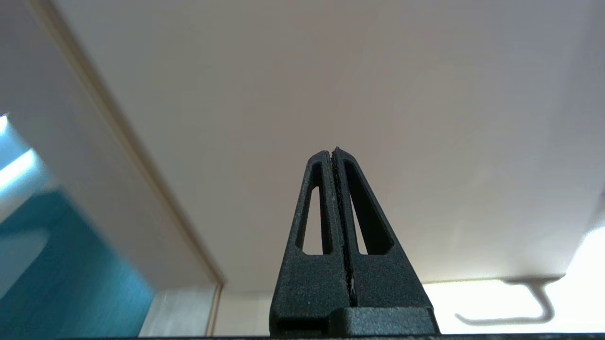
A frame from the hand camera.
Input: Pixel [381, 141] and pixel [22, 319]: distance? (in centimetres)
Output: 146 cm
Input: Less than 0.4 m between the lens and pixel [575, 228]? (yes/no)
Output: No
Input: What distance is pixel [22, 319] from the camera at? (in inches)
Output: 45 in
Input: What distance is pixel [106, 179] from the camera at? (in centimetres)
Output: 78 cm
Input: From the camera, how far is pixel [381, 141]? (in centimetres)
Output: 61 cm
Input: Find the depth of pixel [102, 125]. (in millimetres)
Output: 676 mm
